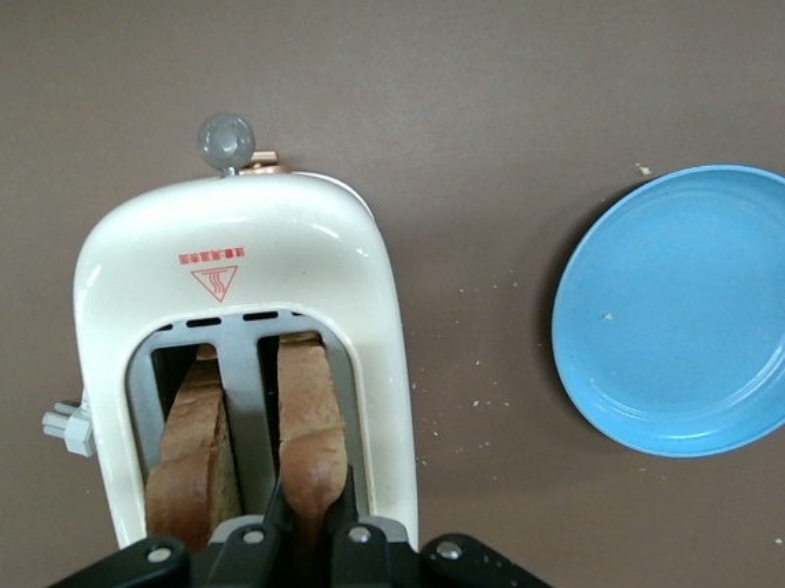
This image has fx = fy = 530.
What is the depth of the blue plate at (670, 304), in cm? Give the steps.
Actual size ~ 19.2 cm
Edges: (669, 176), (669, 455)
Apparent size = 455 - 176 = 279 px
Depth = focal length * actual size / apparent size = 530 * 19.2 / 279 = 36.5 cm
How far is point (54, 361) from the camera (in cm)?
36.8
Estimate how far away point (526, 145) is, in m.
0.348
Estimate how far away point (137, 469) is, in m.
0.211
